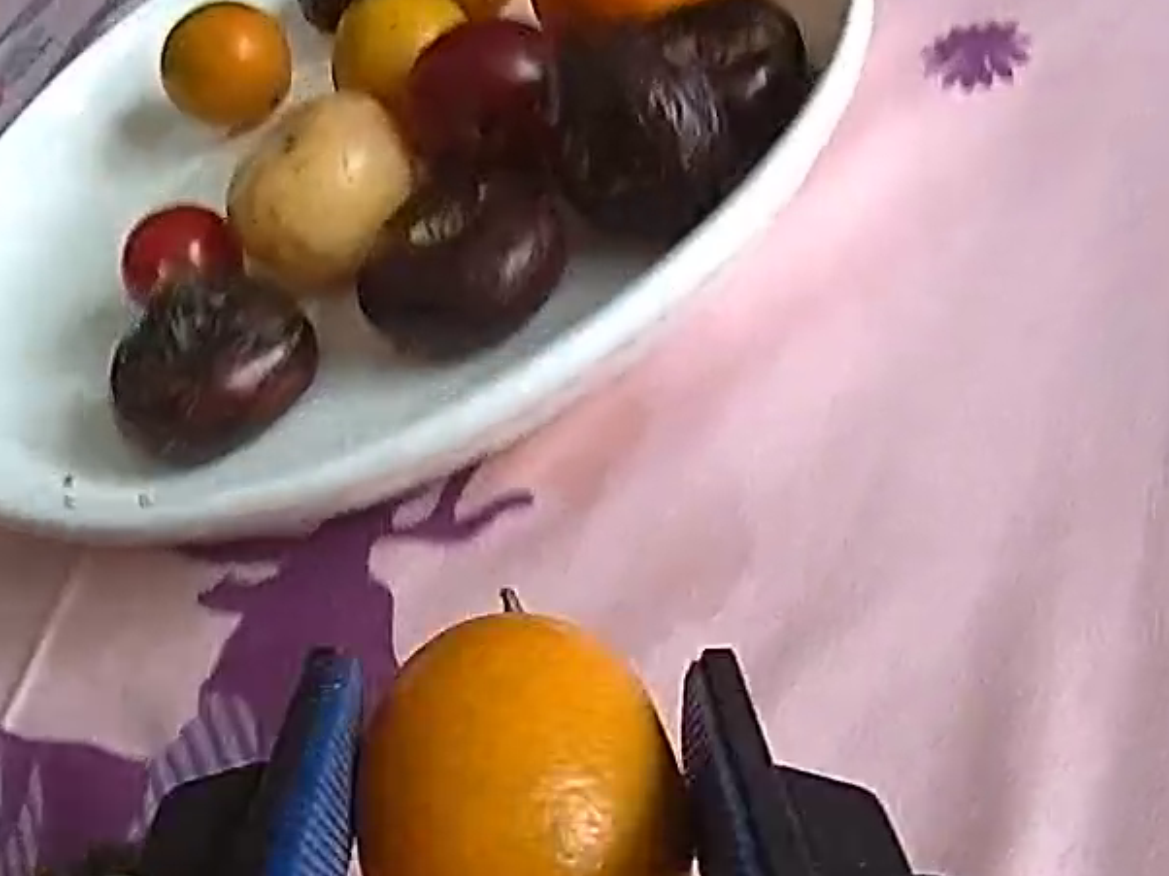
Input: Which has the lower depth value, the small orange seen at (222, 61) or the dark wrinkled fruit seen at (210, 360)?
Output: The dark wrinkled fruit is the nearer one.
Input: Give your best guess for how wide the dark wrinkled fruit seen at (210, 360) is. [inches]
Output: I'd estimate 1.7 in.
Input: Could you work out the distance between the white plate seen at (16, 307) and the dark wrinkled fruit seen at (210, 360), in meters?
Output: Looks like 0.109 m.
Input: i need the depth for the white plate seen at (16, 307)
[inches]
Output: The depth is 12.0 in.
